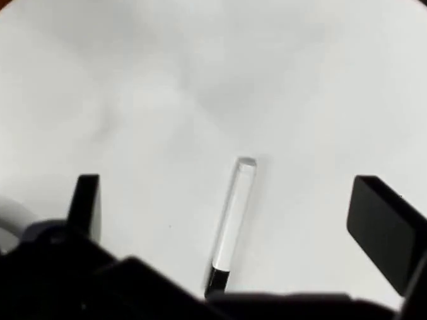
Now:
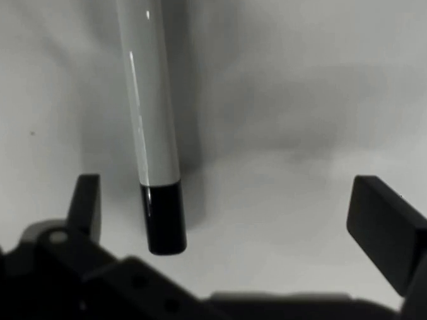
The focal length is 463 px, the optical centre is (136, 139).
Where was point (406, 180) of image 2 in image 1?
hidden
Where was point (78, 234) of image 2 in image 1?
on the gripper
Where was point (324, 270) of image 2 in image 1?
out of view
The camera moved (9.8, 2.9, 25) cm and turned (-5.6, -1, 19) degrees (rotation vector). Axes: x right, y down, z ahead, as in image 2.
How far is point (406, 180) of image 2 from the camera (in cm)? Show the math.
Same point in image 1: hidden, so can't triangulate
Depth ≈ 20.3 cm
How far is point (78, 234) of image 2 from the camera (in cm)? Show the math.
Same point in image 1: it moves with the camera, so can't triangulate
Depth ≈ 11.7 cm
